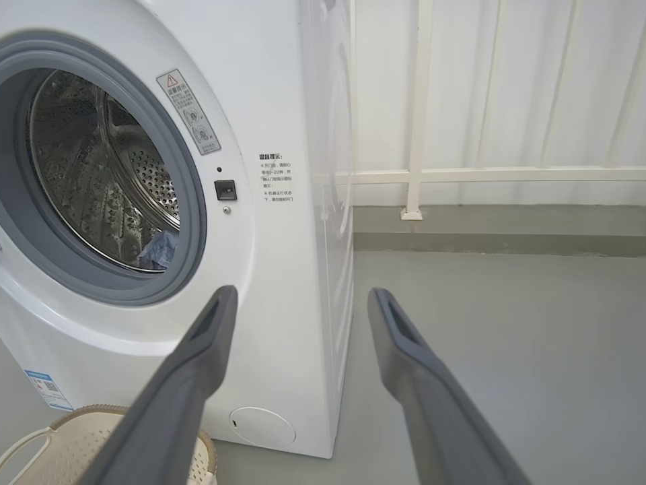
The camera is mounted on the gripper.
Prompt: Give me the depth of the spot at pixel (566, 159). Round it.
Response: I'd say 102 cm.

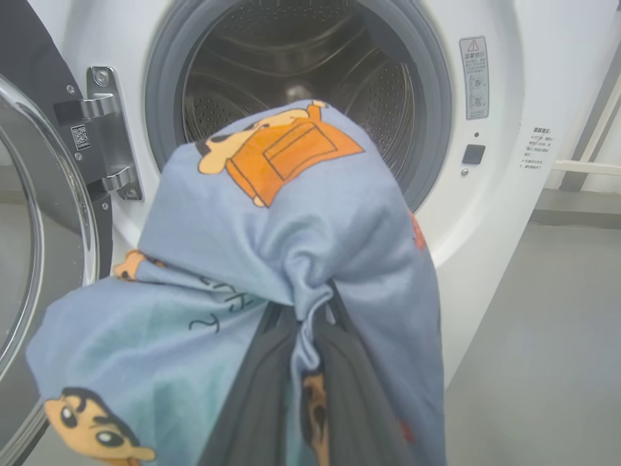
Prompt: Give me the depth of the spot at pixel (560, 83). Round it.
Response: I'd say 31 cm.

